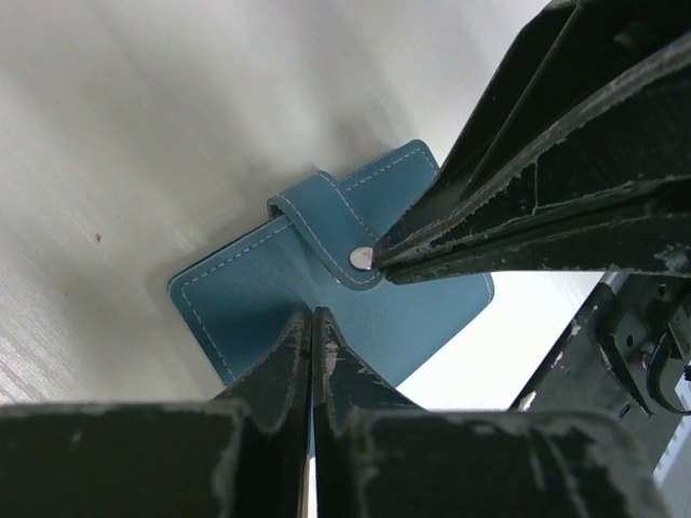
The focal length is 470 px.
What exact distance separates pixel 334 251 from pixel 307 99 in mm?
58

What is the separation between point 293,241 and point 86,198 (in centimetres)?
6.3

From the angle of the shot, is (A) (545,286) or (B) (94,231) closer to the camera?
(B) (94,231)

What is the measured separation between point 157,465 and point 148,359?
0.122 m

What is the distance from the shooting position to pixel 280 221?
0.502 feet

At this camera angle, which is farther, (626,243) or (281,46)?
(281,46)

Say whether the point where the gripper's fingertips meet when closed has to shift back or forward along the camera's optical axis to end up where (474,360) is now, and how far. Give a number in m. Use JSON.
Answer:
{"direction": "forward", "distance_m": 0.063}

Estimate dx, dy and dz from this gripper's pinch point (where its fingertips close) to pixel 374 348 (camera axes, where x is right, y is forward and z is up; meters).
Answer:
(0.021, 0.023, -0.014)

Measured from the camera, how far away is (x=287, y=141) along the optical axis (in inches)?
6.44

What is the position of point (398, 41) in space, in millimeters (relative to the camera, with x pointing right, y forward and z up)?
(21, 188, 87)

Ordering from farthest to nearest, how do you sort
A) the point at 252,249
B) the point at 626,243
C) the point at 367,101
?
the point at 367,101 > the point at 252,249 > the point at 626,243

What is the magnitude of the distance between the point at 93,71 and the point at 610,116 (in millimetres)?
132

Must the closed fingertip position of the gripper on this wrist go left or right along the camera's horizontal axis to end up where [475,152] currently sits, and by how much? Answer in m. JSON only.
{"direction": "right", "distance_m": 0.047}

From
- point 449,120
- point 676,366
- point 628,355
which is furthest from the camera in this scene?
point 676,366

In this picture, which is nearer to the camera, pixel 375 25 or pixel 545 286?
pixel 375 25

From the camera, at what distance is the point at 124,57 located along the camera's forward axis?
0.445 ft

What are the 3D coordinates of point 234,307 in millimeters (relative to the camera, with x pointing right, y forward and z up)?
(-35, 145, -15)

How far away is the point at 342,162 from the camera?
175 millimetres

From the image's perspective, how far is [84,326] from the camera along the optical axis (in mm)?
131

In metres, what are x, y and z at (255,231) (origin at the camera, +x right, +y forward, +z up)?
(-0.030, 0.150, 0.009)

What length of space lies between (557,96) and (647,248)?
0.136ft

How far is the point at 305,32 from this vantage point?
0.546ft

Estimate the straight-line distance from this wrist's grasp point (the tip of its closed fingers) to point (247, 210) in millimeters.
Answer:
42

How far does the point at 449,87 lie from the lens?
0.202 meters

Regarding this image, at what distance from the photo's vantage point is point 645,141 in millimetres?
71

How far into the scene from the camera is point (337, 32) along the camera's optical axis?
173mm

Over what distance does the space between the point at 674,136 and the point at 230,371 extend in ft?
0.409
